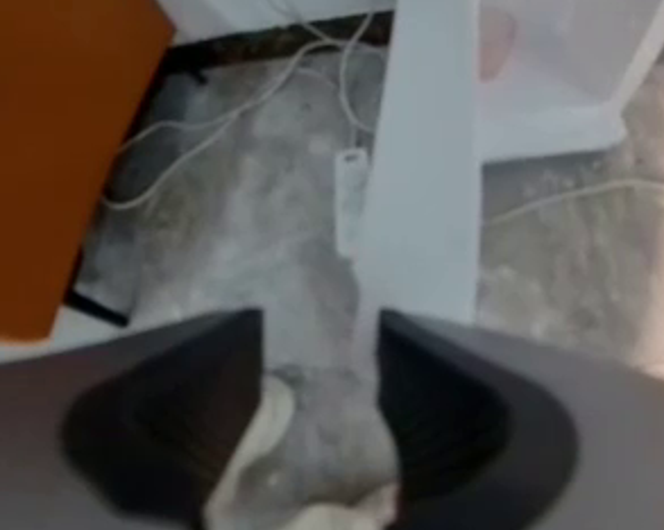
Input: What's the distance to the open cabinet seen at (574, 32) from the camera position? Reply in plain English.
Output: Roughly 33.7 cm from the viewpoint.
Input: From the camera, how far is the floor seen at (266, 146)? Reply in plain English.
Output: Roughly 62.1 cm.
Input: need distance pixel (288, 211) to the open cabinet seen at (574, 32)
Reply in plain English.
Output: approx 52.6 cm
